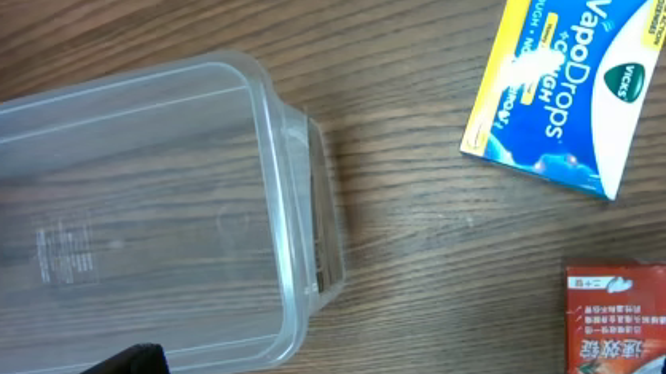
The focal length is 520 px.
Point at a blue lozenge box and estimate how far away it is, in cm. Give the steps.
Position in the image: (590, 10)
Endpoints: (495, 40), (646, 89)
Span in pixels = √((646 - 495)² + (89 - 40)²) = 159 px
True span ≈ 7.8 cm
Depth = focal length · true span / span in pixels = 520 · 7.8 / 159 = 25.5 cm
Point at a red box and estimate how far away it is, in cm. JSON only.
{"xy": [642, 306], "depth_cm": 24.7}
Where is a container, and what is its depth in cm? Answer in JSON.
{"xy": [141, 177], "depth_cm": 33.4}
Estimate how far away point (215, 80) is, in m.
0.230
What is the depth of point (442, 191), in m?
0.297
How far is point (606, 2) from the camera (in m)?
0.255
